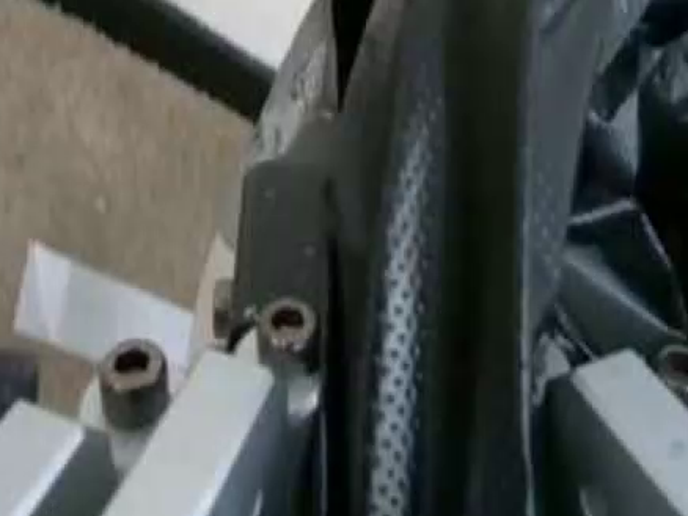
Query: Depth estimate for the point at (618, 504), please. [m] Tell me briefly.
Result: The point at (618, 504) has a depth from the camera of 0.088 metres.
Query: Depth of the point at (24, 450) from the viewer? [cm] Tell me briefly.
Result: In camera coordinates, the point at (24, 450) has a depth of 8.4 centimetres.
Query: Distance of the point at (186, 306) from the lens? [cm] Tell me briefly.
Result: From the lens, the point at (186, 306) is about 60.6 centimetres away.
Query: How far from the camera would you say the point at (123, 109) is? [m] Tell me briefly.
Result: From where the picture was taken, the point at (123, 109) is about 0.621 metres away.
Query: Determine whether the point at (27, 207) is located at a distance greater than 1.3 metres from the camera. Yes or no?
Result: No
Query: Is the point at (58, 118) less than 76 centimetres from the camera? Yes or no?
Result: Yes
